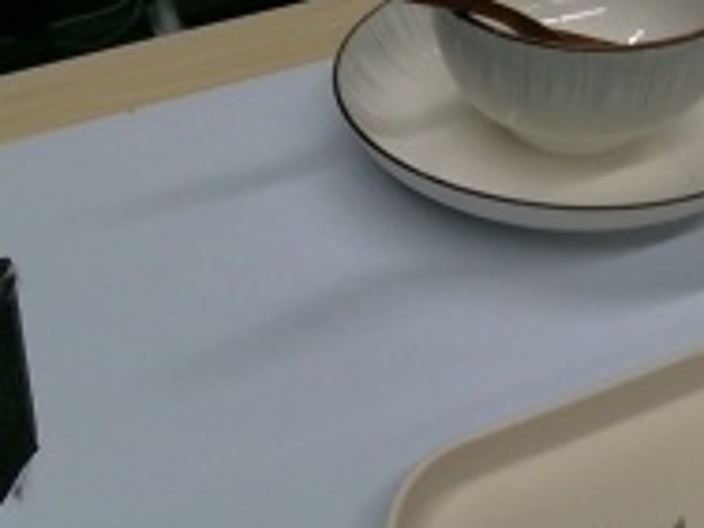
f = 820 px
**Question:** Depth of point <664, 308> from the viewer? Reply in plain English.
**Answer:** It's about 26.7 cm away.

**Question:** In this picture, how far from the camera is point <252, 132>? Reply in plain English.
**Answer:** It's about 35.6 cm away.

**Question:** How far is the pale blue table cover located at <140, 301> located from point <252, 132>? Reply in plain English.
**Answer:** Somewhere around 10.3 cm.

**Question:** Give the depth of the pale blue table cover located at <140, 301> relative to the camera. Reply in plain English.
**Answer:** 28.7 cm or so.

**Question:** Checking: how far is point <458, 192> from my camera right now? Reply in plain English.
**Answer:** Approximately 27.1 cm.

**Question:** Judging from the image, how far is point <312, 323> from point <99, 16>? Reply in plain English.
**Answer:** Roughly 173.2 cm in a straight line.

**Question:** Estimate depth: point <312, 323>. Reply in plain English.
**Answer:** I'd say 27.4 cm.

